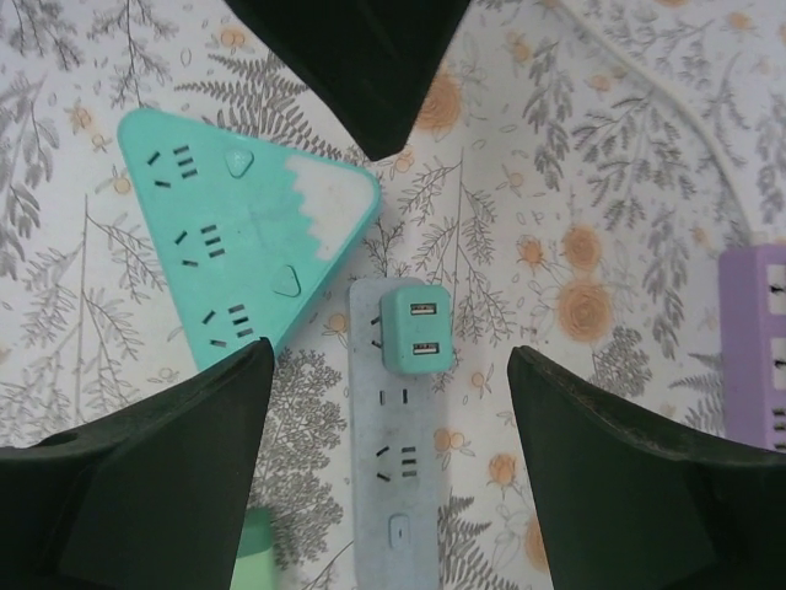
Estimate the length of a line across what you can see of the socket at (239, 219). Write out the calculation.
Real size: about 11.3 cm
Edges: (156, 248), (371, 175)
Apparent size = sqrt((371 - 156)^2 + (248 - 175)^2) = 227 px
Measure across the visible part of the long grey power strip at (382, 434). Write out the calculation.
Real size: about 4.4 cm
Edges: (352, 435), (431, 433)
Apparent size = sqrt((431 - 352)^2 + (435 - 433)^2) = 79 px
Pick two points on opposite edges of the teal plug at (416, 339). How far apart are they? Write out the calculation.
Real size: about 4.0 cm
Edges: (414, 285), (418, 373)
Apparent size = sqrt((418 - 414)^2 + (373 - 285)^2) = 88 px
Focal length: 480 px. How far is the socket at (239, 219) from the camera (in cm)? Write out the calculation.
Depth = focal length * real size / apparent size = 480 * 11.3 / 227 = 23.9 cm
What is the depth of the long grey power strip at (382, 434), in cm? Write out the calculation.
Depth = focal length * real size / apparent size = 480 * 4.4 / 79 = 26.7 cm
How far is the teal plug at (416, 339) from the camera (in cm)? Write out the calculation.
Depth = focal length * real size / apparent size = 480 * 4.0 / 88 = 21.8 cm
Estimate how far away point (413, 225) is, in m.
0.30
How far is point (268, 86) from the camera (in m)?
0.29
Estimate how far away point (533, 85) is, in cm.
32.8
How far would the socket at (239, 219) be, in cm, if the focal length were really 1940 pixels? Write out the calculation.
Depth = focal length * real size / apparent size = 1940 * 11.3 / 227 = 96.6 cm
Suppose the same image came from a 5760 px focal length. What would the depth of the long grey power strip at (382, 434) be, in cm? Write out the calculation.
Depth = focal length * real size / apparent size = 5760 * 4.4 / 79 = 320.8 cm
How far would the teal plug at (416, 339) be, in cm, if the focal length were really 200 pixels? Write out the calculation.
Depth = focal length * real size / apparent size = 200 * 4.0 / 88 = 9.1 cm
